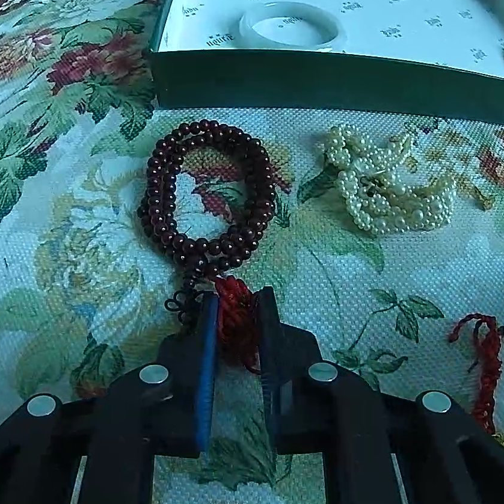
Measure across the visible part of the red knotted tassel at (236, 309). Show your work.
Actual span ≈ 3.1 cm
Endpoints: (234, 277), (240, 366)
Span in the image = √((240 − 234)² + (366 − 277)²) = 89 px
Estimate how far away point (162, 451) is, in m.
0.063
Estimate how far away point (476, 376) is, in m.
0.111
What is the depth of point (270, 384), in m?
0.077
